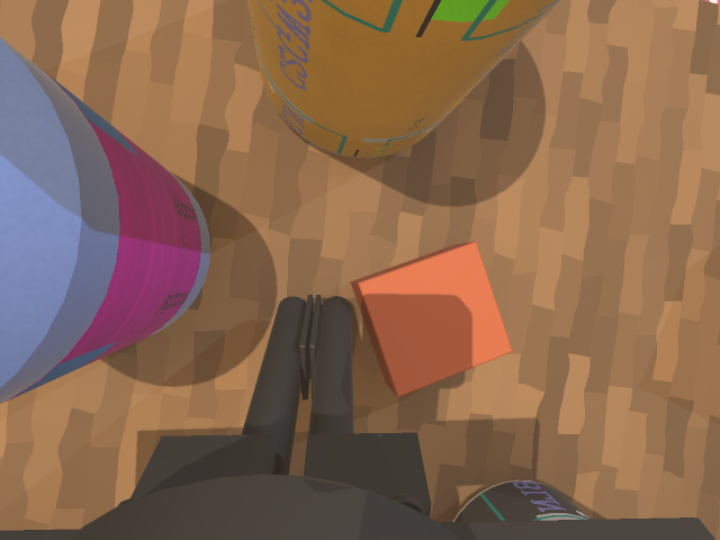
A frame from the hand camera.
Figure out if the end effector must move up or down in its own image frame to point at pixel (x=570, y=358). Down
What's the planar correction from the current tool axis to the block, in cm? Right: 3.5 centimetres, up: 0.4 centimetres
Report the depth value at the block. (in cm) 13.6 centimetres
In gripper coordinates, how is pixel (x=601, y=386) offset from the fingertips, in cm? Right: 10.1 centimetres, down: 3.3 centimetres, forward: 0.5 centimetres
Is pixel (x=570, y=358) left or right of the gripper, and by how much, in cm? Right: 8.9 centimetres
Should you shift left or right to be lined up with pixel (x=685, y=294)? Right
